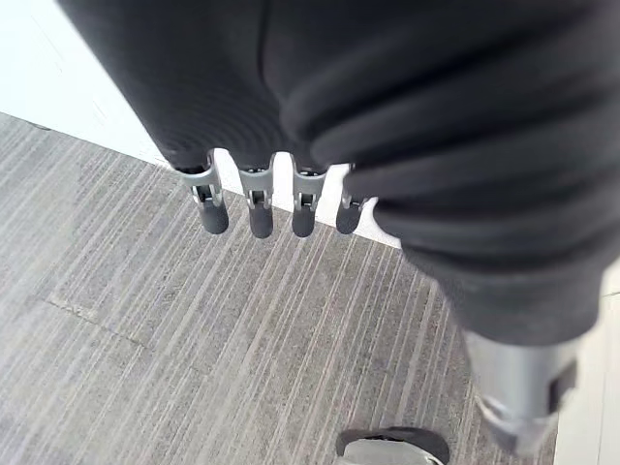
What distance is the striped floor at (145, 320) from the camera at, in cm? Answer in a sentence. The estimated depth of the striped floor at (145, 320) from the camera is 59.8 cm.
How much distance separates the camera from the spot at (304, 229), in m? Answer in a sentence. From the viewpoint of this photo, the spot at (304, 229) is 0.260 m away.
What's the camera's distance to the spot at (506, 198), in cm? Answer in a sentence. From where the picture was taken, the spot at (506, 198) is about 7.6 cm away.
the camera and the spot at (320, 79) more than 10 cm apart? no
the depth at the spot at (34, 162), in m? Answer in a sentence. The range from the camera to the spot at (34, 162) is 0.757 m.
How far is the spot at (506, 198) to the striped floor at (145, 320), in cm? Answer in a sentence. The estimated distance from the striped floor at (145, 320) to the spot at (506, 198) is 67.8 cm.
